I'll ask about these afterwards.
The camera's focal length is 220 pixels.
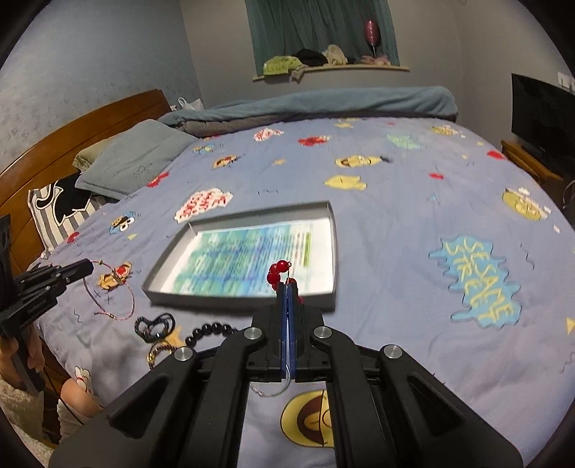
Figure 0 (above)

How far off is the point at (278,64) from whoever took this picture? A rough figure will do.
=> It's about 174 cm away.
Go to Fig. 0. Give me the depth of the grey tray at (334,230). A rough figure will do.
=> Close to 31 cm.
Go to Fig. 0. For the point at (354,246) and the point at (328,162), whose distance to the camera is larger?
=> I'd go with the point at (328,162).
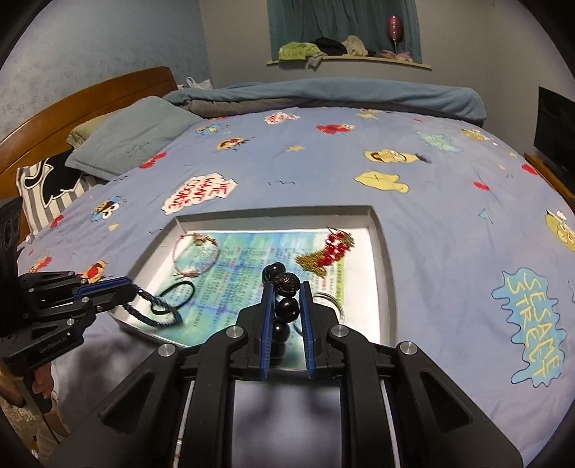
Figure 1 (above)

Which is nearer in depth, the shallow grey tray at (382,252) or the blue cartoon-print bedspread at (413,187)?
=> Closer: the shallow grey tray
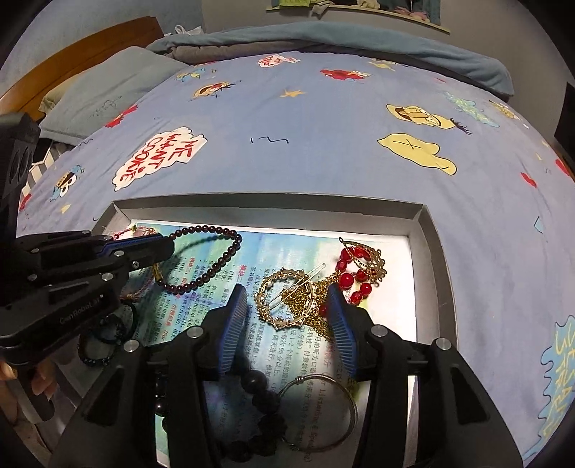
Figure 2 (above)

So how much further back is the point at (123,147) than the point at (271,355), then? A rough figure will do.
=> The point at (123,147) is farther by 21 cm.
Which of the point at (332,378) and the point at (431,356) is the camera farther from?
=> The point at (332,378) is the more distant one.
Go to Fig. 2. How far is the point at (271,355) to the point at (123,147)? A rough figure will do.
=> My estimate is 46 cm.
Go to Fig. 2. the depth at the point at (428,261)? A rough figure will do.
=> The depth is 12 cm.
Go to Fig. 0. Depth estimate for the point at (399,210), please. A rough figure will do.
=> The camera is 36 cm from the point at (399,210).
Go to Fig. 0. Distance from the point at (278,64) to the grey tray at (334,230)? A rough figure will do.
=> It's about 223 cm.
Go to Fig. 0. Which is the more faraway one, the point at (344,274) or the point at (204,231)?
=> The point at (204,231), by depth.
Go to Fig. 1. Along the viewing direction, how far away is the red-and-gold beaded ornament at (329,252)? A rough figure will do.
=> 25 cm or so.
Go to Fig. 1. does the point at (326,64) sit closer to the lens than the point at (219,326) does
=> No.
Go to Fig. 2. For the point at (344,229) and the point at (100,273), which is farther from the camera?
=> The point at (344,229) is the farther one.
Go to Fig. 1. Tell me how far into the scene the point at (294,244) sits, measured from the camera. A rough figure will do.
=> 27 cm from the camera.
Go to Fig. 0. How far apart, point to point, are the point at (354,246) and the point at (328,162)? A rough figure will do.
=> I get 35 cm.
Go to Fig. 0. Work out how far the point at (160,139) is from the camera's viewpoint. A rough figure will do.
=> 105 cm.
